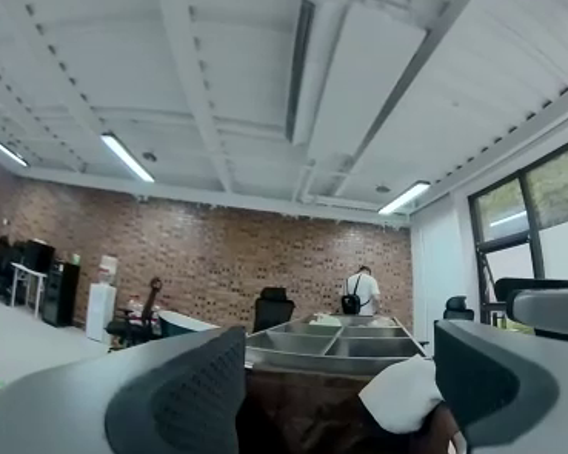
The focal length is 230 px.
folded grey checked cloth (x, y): No folded grey checked cloth visible.
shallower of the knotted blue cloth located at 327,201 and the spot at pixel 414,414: No knotted blue cloth in view.
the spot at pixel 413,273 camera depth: 4.03m.
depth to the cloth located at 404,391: 0.30m.
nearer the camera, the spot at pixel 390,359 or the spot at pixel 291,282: The spot at pixel 390,359.
